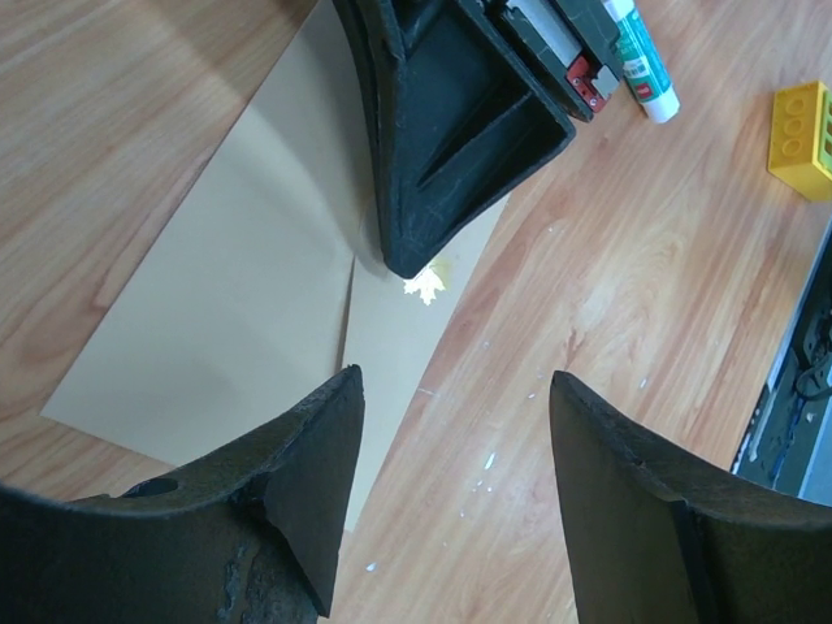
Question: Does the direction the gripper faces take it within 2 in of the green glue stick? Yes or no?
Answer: No

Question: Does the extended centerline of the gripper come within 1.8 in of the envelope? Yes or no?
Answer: No

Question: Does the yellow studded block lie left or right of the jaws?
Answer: My answer: right.

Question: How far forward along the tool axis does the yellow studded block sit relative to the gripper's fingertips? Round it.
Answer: Looks like 11 in.

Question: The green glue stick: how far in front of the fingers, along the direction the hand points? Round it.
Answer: The green glue stick is 8 in ahead.

